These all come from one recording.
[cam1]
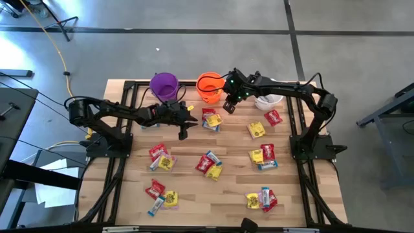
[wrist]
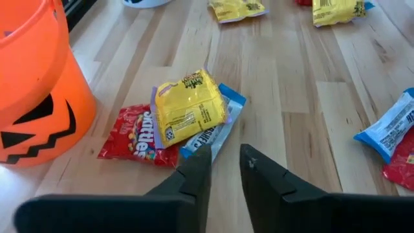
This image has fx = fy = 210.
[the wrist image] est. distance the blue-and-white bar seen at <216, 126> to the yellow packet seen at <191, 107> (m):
0.032
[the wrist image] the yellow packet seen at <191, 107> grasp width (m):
0.072
